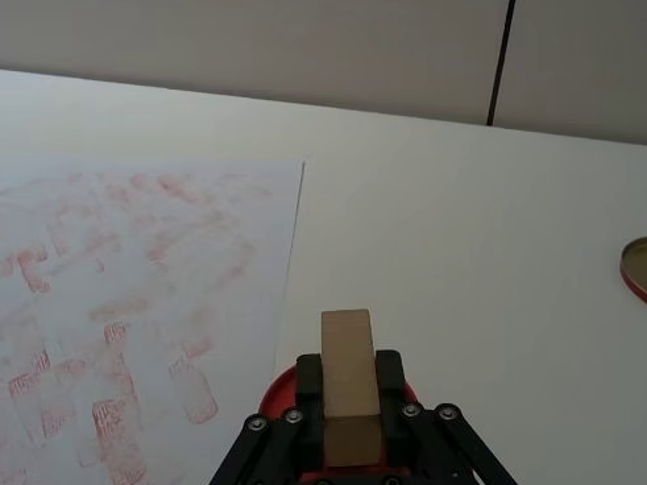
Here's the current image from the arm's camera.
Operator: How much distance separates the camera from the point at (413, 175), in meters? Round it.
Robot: 0.35 meters
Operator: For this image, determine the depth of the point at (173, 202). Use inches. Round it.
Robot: 13 inches
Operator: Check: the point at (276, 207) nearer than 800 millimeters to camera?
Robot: yep
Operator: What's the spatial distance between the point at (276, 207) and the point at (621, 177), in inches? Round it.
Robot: 9 inches
